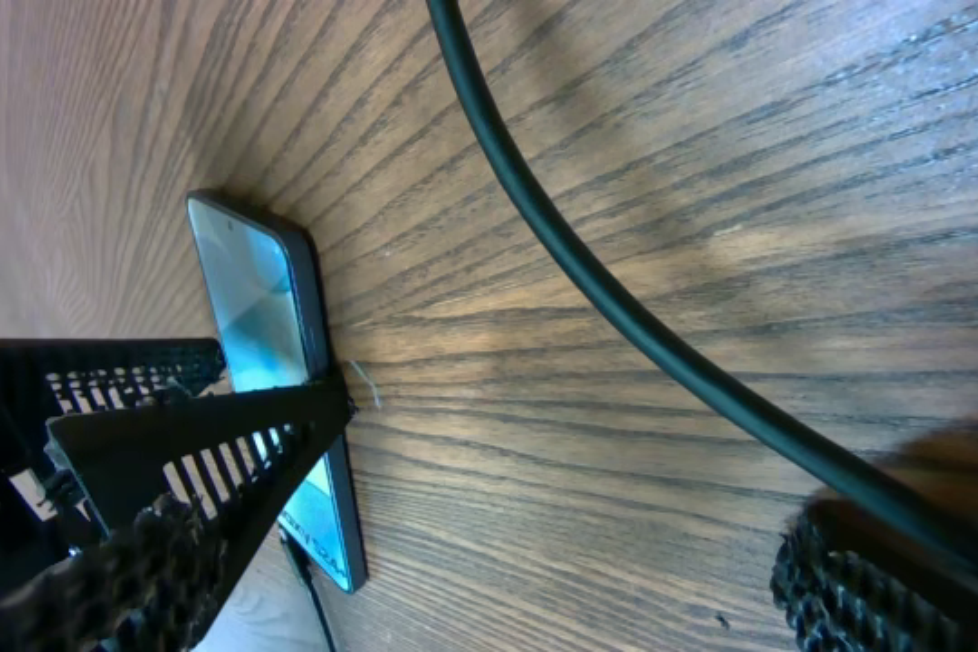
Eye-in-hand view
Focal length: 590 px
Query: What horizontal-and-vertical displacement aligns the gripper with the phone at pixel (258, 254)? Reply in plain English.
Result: Roughly 80 mm left and 15 mm up.
